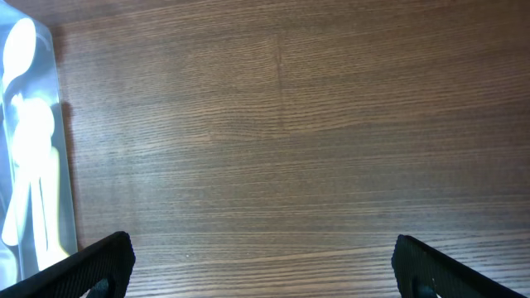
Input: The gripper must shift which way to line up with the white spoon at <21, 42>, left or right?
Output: Left!
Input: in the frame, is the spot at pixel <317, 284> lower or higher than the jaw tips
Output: In the frame, the spot at pixel <317, 284> appears lower than the jaw tips.
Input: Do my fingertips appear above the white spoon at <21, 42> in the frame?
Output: No.
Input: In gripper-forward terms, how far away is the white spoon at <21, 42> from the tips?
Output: Around 21.9 centimetres forward.
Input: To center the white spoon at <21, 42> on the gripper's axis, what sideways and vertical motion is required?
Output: You'd move 24.8 centimetres left and 5.6 centimetres up.
